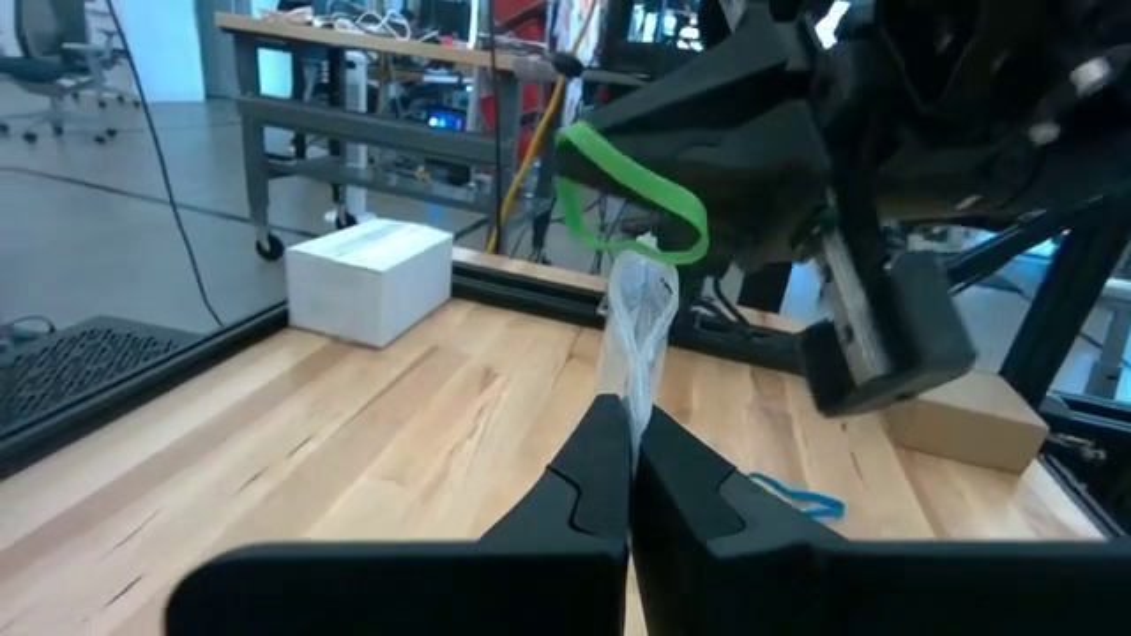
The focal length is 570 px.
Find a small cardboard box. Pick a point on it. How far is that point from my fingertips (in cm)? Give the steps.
Where the fingertips would meet: at (623, 423), depth ≈ 11.0 cm
Small cardboard box: at (366, 272), depth ≈ 52.2 cm
Ahead = object depth − fingertip depth = 52.2 − 11.0 = 41.2 cm
Right of the fingertips ≈ -19.6 cm
Down from the fingertips ≈ -6.5 cm
Straight-line distance = √(ahead² + right² + down²) = √(41.2² + (-19.6)² + (-6.5)²) = 46.1 cm
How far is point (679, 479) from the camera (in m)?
0.07
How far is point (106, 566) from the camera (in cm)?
29.7
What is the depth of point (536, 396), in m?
0.51
